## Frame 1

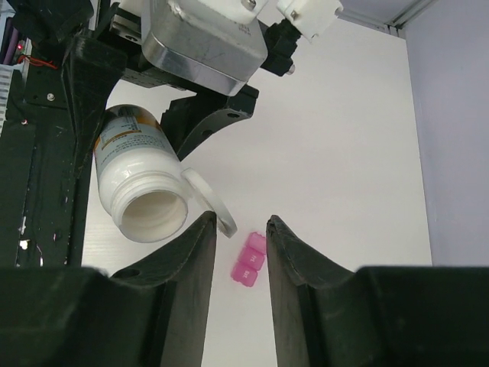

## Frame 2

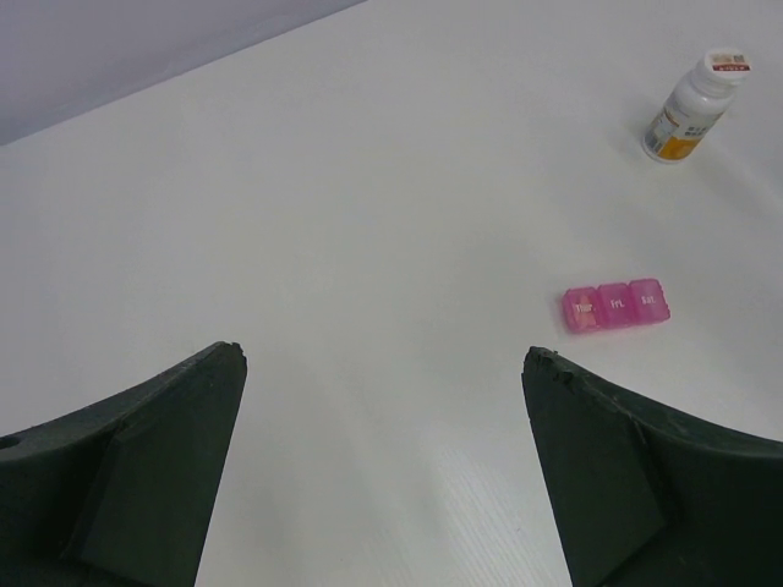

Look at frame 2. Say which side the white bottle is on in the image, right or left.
Right
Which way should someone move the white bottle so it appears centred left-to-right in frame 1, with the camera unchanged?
Right
